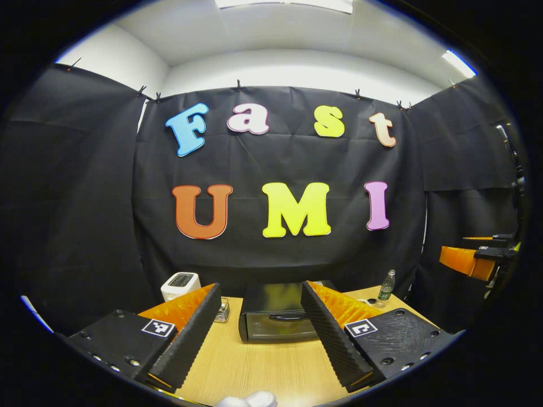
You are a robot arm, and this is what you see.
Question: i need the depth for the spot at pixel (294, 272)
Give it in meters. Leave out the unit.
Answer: 0.766

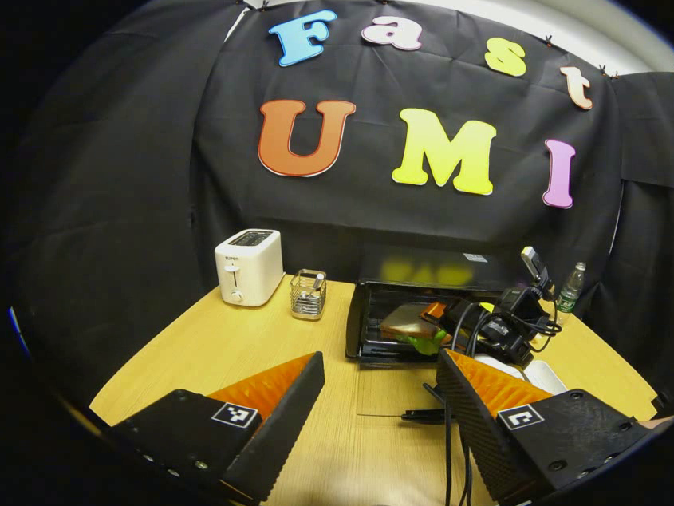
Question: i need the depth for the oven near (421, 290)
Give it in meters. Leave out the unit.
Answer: 0.337

